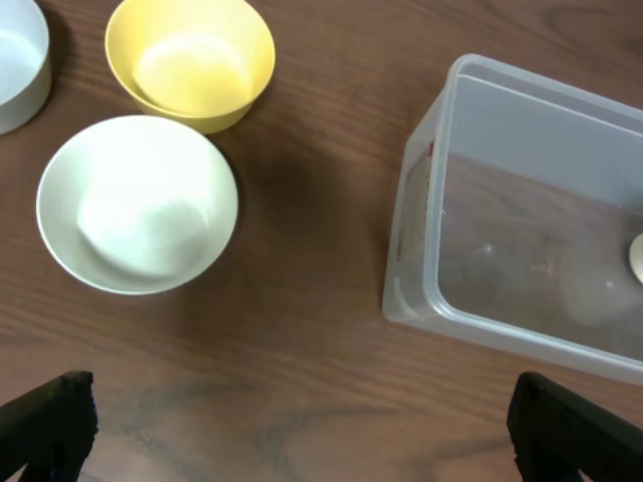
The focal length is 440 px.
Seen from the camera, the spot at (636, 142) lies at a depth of 34.3cm.
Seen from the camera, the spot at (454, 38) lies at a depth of 44.0cm.
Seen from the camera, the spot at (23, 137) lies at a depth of 30.1cm.
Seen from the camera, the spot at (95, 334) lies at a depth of 27.7cm.
